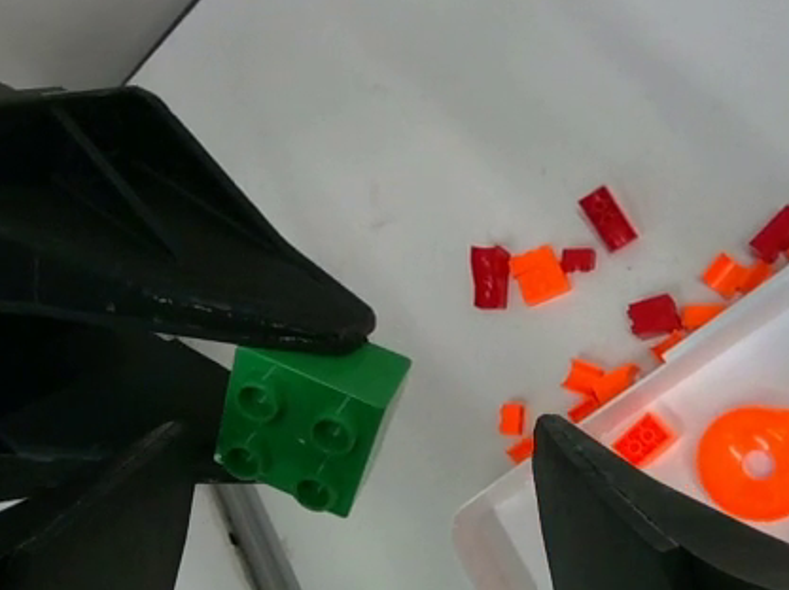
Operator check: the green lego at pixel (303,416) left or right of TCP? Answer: Left.
